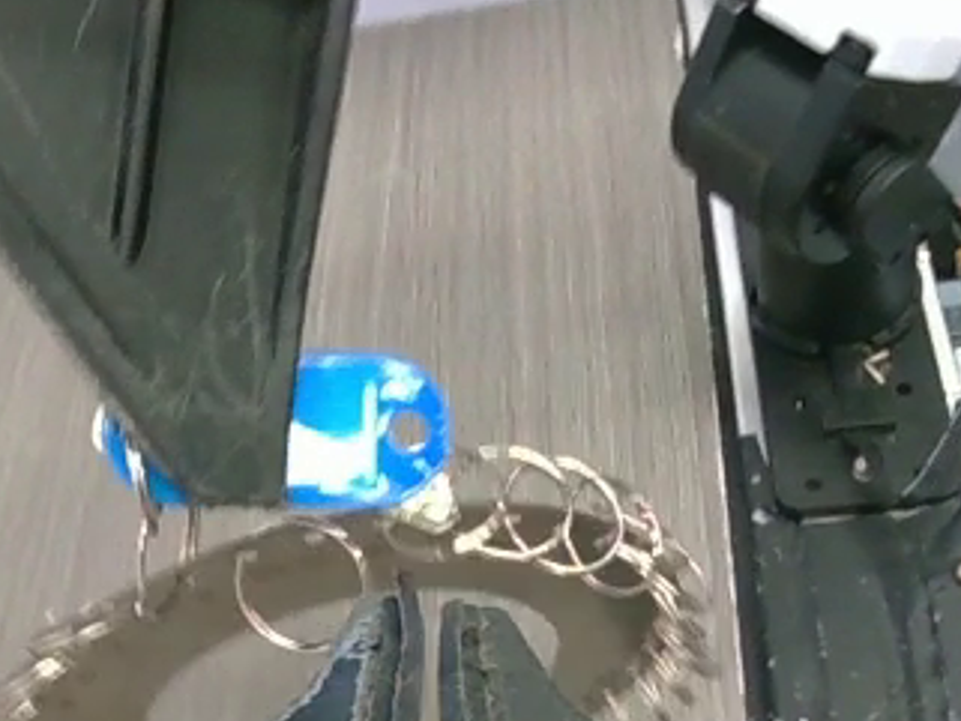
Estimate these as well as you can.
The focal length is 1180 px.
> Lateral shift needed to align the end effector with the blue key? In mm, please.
9 millimeters left
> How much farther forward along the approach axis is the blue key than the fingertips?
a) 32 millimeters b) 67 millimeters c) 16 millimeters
a
